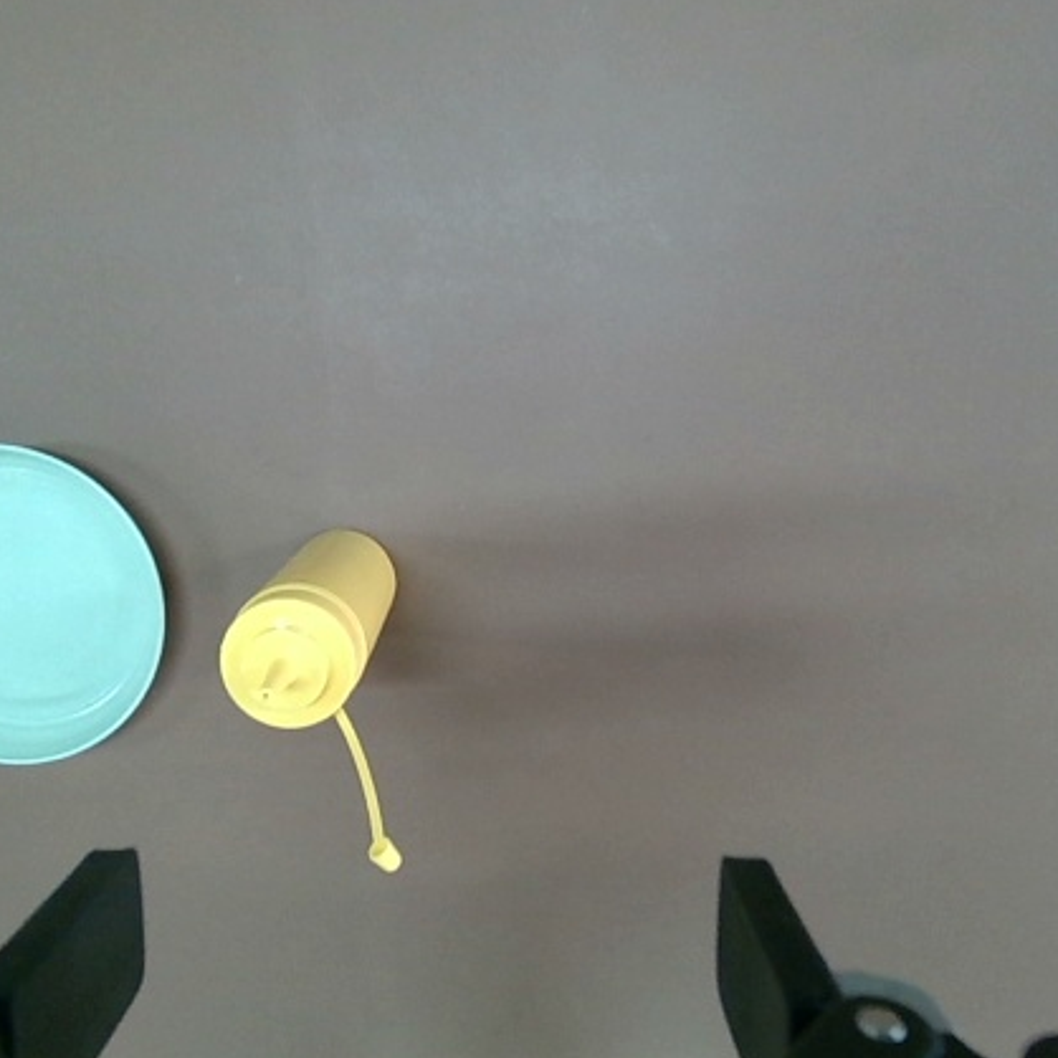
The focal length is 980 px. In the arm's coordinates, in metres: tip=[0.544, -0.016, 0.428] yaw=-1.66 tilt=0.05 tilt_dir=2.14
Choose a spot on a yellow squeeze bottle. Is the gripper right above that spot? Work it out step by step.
Yellow squeeze bottle: pixel (299, 644)
Where the gripper would land: (510, 513)
Offset right in the picture: about -0.088 m
Offset up in the picture: about -0.034 m
Picture right, in the arm's axes = (cos(yaw), sin(yaw)) = (cos(-1.66), sin(-1.66)) = (-0.089, -0.996)
Picture up, in the arm's axes = (-sin(yaw), cos(yaw)) = (0.996, -0.089)
Move = offset right * picture right + offset up * picture up = -0.088 * (-0.089, -0.996) + (-0.034) * (0.996, -0.089) = (-0.026, 0.091) m
Target = tip + move = (0.544, -0.016) + (-0.026, 0.091) = (0.518, 0.075) m
Distance to move = sqrt((-0.026)^2 + 0.091^2) = 0.095 m
Lined up (within 0.02 m)? 0.095 >= 0.02, so no
